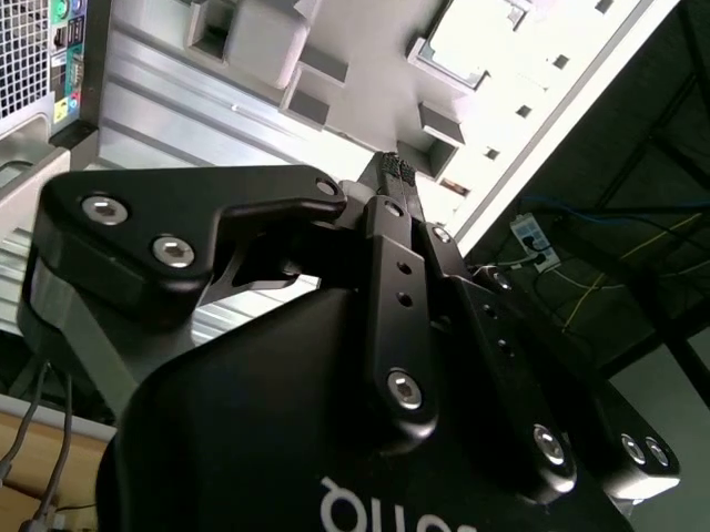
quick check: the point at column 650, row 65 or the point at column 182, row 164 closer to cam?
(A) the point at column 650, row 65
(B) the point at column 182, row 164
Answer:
B
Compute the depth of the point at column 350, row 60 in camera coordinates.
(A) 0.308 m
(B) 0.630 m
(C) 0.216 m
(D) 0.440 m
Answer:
A
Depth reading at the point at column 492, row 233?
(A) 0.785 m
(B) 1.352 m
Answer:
B
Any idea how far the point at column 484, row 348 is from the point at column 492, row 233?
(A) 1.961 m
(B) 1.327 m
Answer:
B
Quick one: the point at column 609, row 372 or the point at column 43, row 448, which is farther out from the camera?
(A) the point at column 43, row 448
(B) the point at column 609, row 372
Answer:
B
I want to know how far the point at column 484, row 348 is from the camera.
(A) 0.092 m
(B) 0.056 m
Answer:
A
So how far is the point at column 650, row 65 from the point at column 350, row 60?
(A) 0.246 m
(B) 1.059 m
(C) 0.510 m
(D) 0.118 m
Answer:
B
